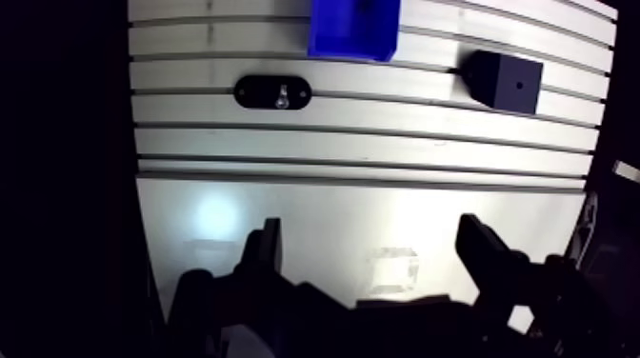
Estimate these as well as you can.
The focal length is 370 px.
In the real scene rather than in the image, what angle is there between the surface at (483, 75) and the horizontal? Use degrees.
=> 83
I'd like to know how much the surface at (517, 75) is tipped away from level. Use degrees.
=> 3
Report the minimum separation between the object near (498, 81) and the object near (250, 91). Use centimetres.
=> 21.7
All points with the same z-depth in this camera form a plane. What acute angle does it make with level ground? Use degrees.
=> 21
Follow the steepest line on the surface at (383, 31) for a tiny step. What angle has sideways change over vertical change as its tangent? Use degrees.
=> 11
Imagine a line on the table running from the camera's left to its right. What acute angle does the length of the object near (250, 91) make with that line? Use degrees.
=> 2
